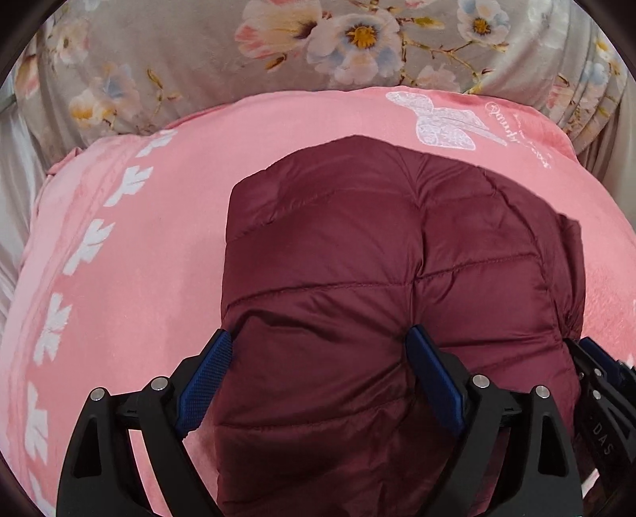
In terms of depth, which comes first from the camera: the pink blanket @ (159, 223) or the maroon quilted puffer jacket @ (358, 246)?

The maroon quilted puffer jacket

whats closer to the camera the surface at (152, 169) or the surface at (518, 249)

The surface at (518, 249)

Relative to the camera, is the surface at (148, 329) nearer than the surface at (470, 407)? Reply YES or NO.

NO

Is the camera more than 10 centimeters away from the surface at (163, 315)? Reply YES or NO.

YES

What's the depth of the surface at (326, 125) in this frame in cm?

~36.0 centimeters

the depth at the surface at (205, 364) in cm?

~8.0 centimeters

Please give distance of the pink blanket @ (159, 223) from the maroon quilted puffer jacket @ (358, 246). I need it in cm.

~27.7 centimeters

What's the straight distance from the surface at (148, 329) over to the surface at (326, 125) in cm?

~37.1 centimeters

